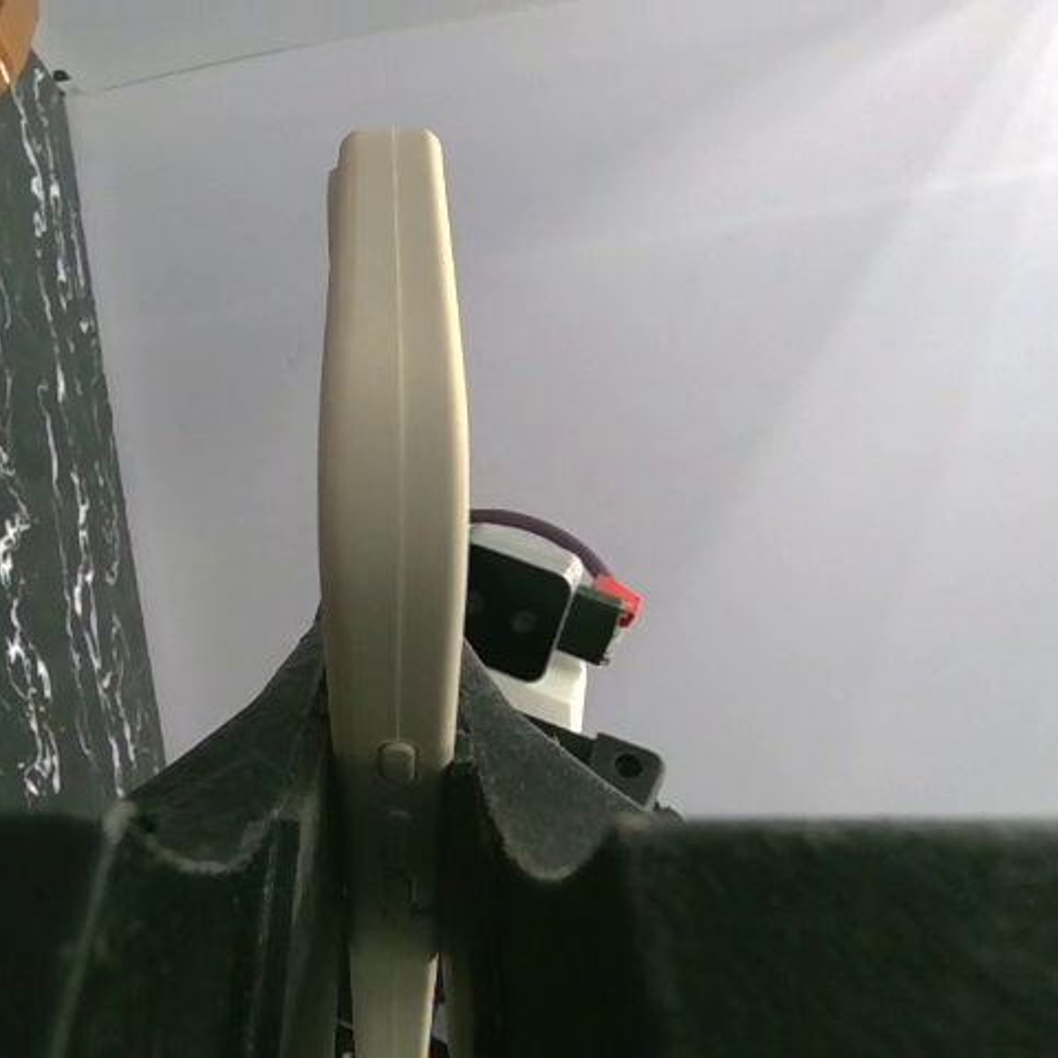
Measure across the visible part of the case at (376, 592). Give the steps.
Actual size: about 1.2 cm
Edges: (322, 592), (466, 592)
Size in the image = 466 - 322 = 144 px
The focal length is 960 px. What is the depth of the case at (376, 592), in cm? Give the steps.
Distance from the camera = focal length * actual size / size in the image = 960 * 1.2 / 144 = 8.0 cm
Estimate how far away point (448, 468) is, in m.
0.079
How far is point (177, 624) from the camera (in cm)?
81.6
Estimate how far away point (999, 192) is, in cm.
82.1
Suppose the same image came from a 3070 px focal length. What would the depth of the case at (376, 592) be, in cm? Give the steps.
Distance from the camera = focal length * actual size / size in the image = 3070 * 1.2 / 144 = 25.6 cm
